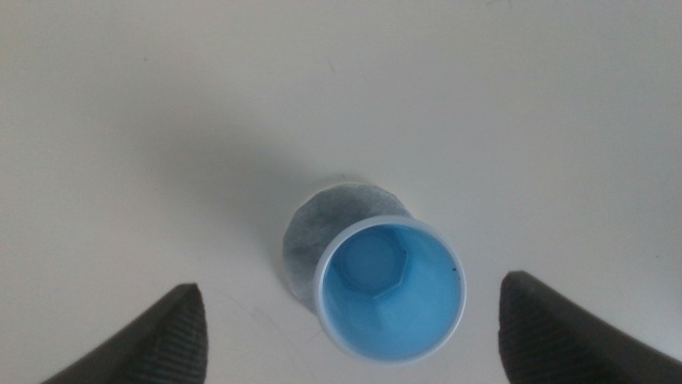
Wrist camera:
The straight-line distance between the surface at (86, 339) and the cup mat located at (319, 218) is 15.4 centimetres.
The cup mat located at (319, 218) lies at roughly 28.9 centimetres from the camera.
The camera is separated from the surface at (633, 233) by 31.6 centimetres.
